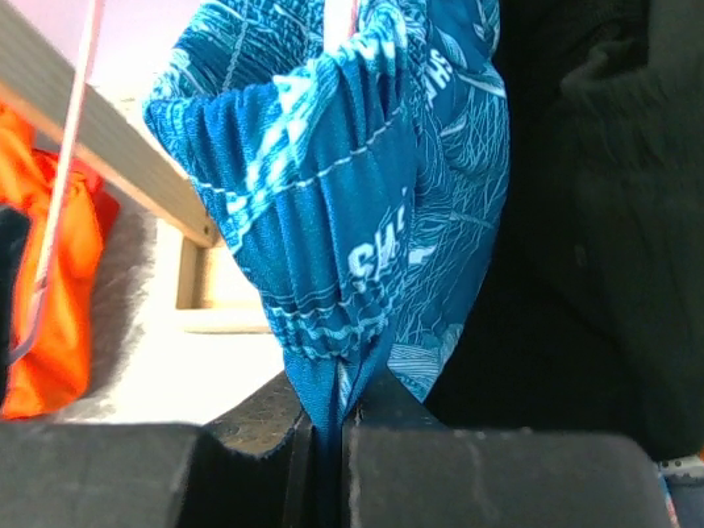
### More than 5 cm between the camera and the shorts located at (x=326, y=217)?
yes

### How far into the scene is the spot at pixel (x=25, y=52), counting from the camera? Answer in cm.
Approximately 29.7 cm.

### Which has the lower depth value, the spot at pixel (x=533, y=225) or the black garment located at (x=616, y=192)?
The black garment located at (x=616, y=192), I think.

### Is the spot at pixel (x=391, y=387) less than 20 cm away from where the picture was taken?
yes

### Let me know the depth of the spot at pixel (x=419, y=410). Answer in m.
Somewhere near 0.084 m.

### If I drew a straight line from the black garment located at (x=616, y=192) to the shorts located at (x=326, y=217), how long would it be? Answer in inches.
Looks like 4.8 in.

